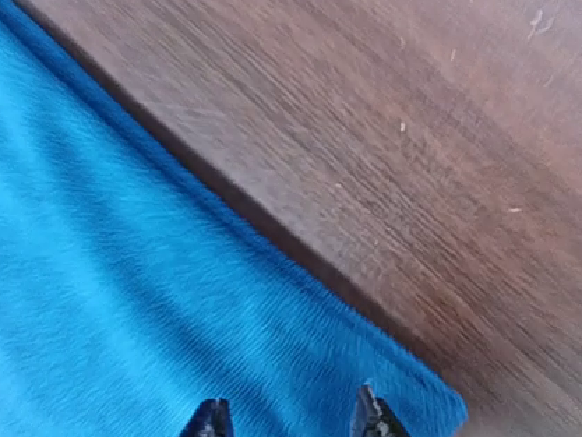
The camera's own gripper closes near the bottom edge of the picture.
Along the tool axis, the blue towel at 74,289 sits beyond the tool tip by 2 inches.
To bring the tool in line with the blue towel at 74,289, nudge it left.
